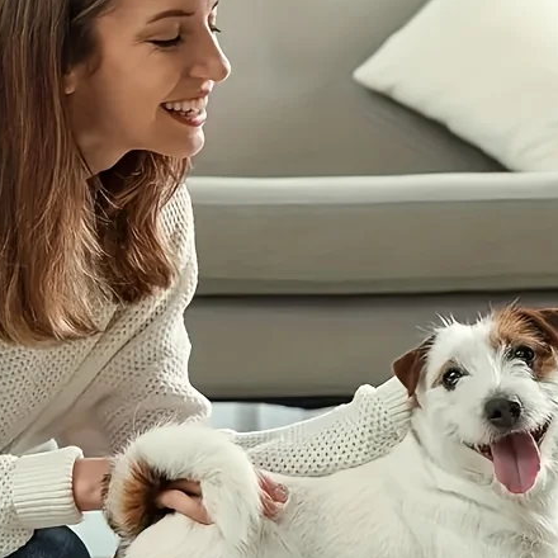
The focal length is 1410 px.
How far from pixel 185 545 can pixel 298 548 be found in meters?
0.09

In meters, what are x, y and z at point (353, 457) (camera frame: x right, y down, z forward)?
(0.07, 0.16, 1.24)

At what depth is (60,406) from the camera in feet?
4.90

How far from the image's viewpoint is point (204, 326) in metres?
1.87

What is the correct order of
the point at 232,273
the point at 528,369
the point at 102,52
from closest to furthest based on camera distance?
the point at 528,369 < the point at 102,52 < the point at 232,273

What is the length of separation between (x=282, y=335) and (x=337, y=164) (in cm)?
73

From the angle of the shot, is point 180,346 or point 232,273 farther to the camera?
point 232,273

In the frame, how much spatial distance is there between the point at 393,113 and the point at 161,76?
1279 mm

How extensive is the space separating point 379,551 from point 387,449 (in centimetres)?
11

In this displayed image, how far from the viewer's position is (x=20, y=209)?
4.26 ft

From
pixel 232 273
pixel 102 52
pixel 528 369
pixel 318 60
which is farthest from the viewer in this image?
pixel 318 60

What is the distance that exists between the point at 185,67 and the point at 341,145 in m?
1.26

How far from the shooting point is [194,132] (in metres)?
1.34

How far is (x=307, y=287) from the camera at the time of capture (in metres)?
1.87

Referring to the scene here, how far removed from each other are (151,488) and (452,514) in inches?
9.7

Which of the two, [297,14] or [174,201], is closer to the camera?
[174,201]

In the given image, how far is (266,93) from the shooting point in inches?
100

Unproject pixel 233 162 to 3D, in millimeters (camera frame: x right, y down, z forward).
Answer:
(-81, -209, 2540)

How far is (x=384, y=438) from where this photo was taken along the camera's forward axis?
4.02ft

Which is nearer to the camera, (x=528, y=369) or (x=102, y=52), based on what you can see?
(x=528, y=369)

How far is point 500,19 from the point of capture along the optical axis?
2.42m

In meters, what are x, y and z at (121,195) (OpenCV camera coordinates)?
(-0.16, -0.09, 1.46)

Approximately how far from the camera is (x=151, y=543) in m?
1.14
